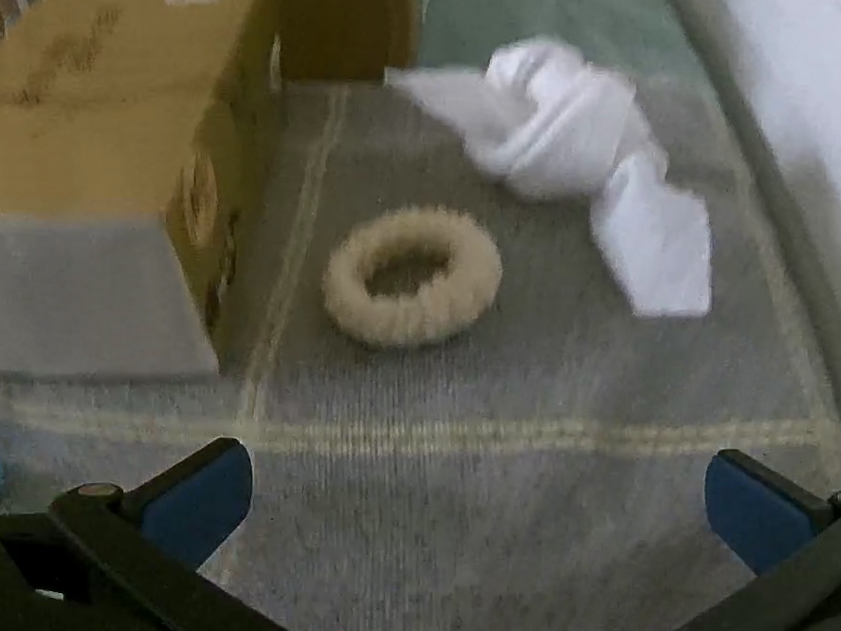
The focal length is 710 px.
1. Does the cardboard box at (65, 224) have to shift right or left so it's in the horizontal middle of the photo?
[1] left [2] right
2
2. Toward the cream scrunchie: must the cardboard box at (65, 224) shift left or right in the frame?
[1] right [2] left
1
3. Does the cream scrunchie have a width smaller than 0.028 m?
[1] No [2] Yes
1
